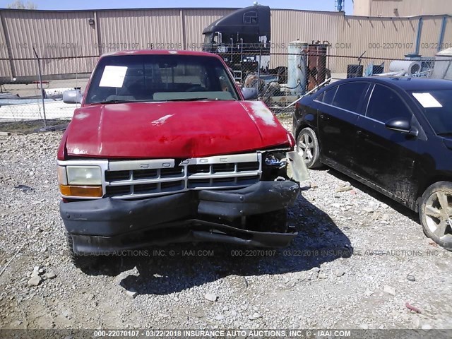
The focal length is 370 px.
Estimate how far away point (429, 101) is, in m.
4.285
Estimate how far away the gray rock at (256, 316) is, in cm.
284.4
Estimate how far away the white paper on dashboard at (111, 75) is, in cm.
407.0
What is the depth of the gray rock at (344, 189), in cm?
537.1
